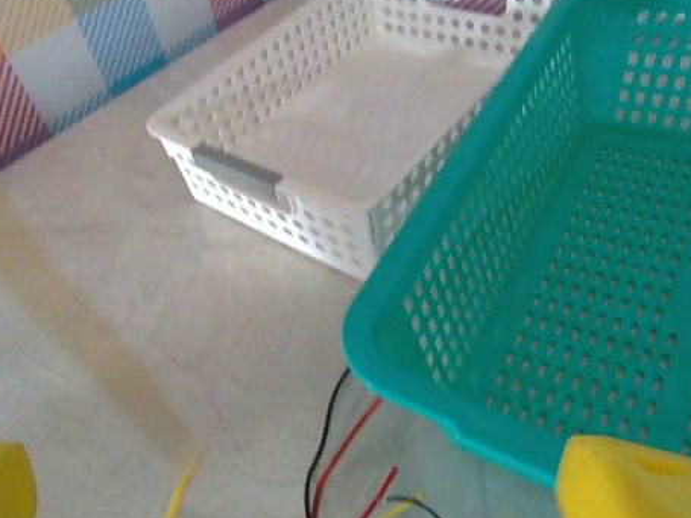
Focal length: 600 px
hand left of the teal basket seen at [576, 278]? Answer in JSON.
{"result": true}

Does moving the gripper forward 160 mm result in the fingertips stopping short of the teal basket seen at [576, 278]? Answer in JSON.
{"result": true}

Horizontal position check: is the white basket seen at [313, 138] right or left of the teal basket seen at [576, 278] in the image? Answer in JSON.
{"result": "left"}

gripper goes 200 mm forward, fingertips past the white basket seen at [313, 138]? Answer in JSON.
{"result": false}

